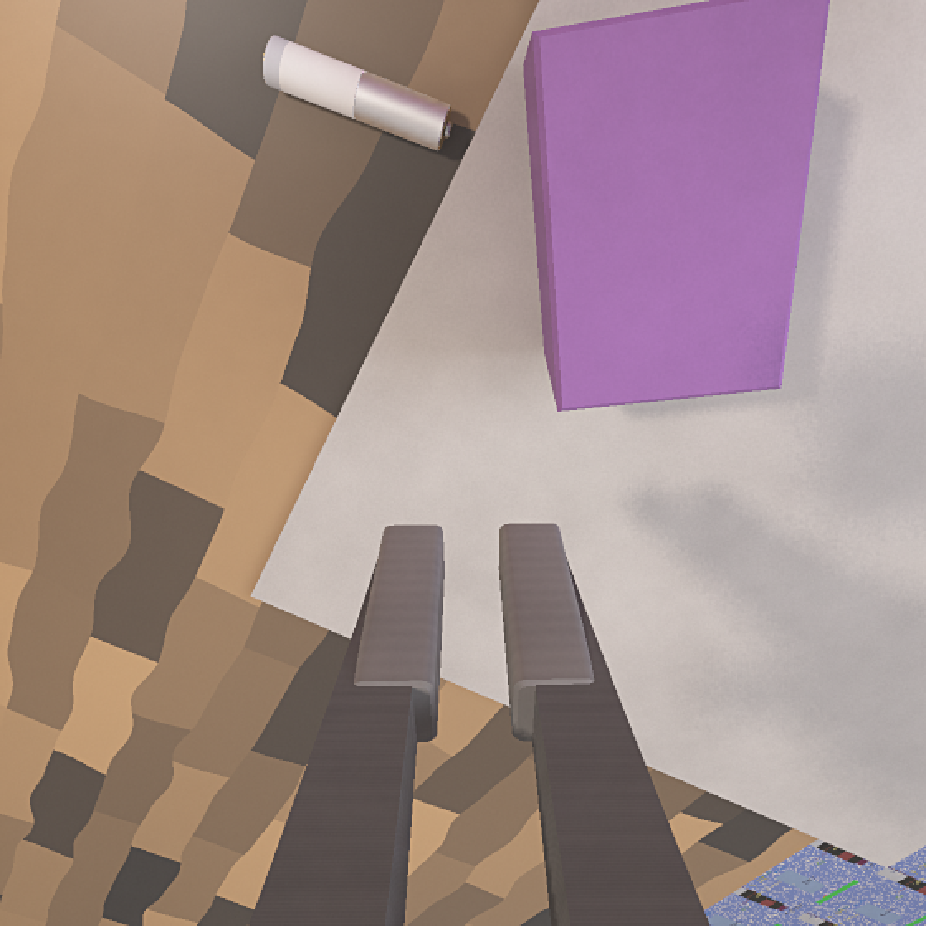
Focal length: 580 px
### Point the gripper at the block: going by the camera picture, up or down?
Up

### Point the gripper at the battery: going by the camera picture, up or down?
Up

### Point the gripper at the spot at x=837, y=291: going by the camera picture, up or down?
Up

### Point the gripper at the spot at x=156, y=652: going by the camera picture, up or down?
Down

